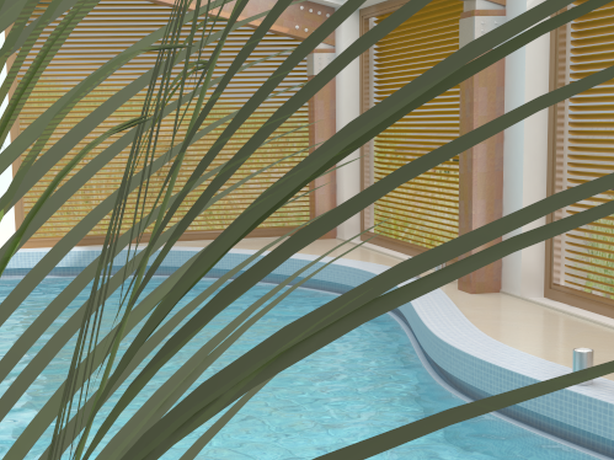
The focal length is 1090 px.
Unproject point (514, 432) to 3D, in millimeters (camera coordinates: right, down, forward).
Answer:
(1240, 1214, 6595)

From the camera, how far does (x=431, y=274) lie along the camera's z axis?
9.3 inches

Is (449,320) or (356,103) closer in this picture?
(449,320)

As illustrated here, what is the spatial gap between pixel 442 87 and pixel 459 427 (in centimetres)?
663

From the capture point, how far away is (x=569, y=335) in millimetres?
8218

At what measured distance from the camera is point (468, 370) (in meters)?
7.26

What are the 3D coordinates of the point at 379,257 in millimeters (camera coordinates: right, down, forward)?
(842, 329, 12890)

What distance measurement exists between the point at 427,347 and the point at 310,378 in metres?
0.91

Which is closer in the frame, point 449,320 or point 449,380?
point 449,380

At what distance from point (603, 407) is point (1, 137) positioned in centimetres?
598

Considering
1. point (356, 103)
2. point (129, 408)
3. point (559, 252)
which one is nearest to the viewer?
point (129, 408)

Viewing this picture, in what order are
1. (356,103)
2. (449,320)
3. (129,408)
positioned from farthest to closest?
(356,103)
(449,320)
(129,408)

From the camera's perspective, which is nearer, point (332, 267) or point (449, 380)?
point (449, 380)

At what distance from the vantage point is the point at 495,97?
1003cm

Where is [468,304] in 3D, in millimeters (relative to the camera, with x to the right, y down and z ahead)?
(1393, 651, 9605)

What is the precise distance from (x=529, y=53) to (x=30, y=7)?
31.5 ft

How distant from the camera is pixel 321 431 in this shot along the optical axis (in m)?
6.62

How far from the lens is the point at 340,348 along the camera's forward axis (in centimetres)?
904

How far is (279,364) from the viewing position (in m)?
0.26

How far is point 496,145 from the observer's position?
1007cm

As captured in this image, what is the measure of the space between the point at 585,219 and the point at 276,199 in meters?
0.09

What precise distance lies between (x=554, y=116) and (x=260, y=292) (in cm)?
392

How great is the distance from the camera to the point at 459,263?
0.23m
